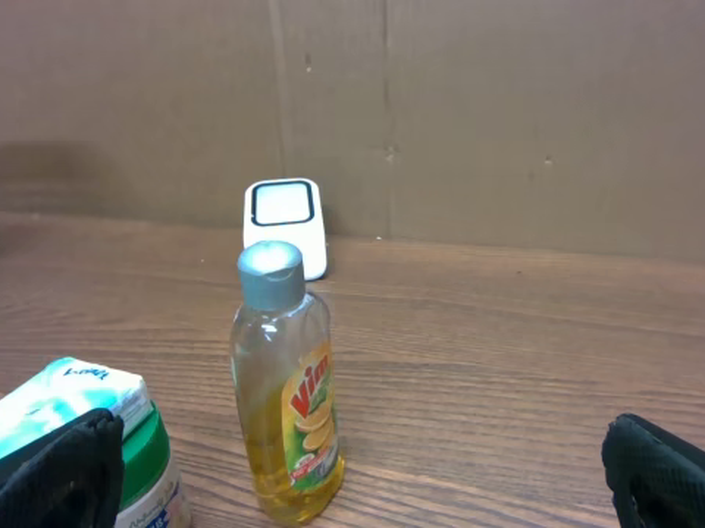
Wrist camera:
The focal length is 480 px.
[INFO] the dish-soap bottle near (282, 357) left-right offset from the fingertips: Left 2 inches.
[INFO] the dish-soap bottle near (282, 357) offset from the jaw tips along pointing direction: 5 inches.
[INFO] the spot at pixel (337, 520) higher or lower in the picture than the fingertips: Lower.
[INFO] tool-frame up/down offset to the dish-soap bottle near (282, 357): Down 3 inches.
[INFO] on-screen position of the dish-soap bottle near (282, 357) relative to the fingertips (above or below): Above.
